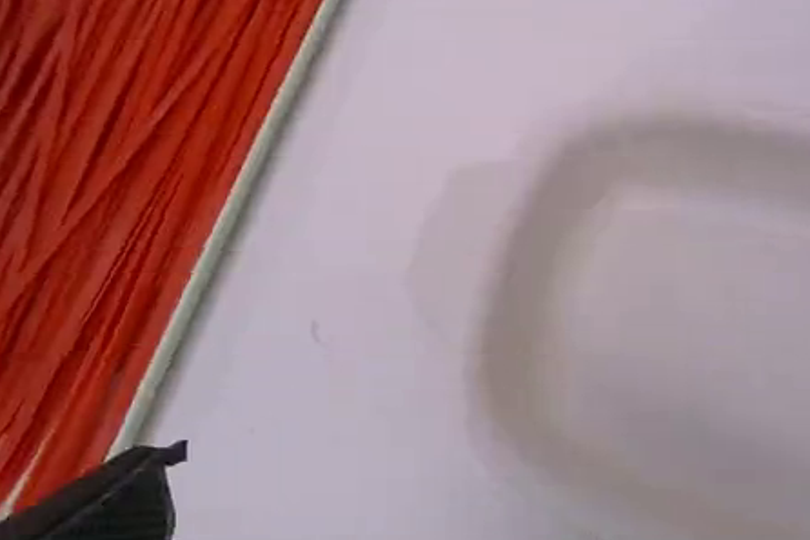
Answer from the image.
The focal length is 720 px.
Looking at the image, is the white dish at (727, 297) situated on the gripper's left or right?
right

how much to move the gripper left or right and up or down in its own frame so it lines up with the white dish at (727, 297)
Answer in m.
right: 0.079 m, down: 0.063 m

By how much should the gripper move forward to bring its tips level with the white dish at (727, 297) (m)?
0.150 m

